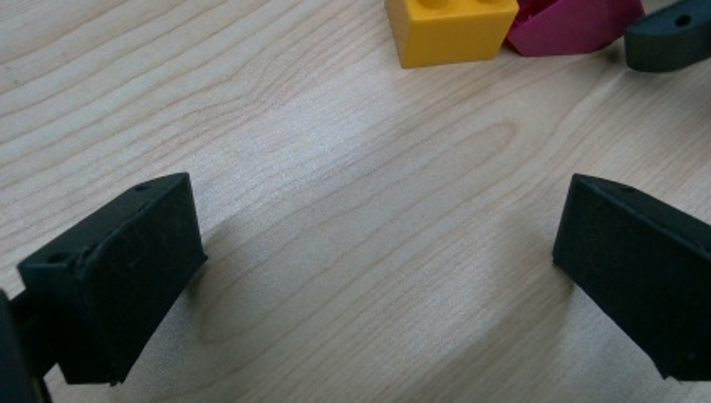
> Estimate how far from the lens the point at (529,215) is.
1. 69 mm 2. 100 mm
2
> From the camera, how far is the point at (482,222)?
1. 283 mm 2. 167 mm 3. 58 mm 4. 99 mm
4
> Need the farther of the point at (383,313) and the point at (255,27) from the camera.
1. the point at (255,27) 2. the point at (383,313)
1
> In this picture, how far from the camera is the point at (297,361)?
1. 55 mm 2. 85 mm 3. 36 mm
2
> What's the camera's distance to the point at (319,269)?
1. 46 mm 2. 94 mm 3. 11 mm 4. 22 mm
2
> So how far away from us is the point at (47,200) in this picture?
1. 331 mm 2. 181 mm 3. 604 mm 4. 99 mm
4
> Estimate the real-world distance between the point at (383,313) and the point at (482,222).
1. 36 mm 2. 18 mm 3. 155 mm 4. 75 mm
1
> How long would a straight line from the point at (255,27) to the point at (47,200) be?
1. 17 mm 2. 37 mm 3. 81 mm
3
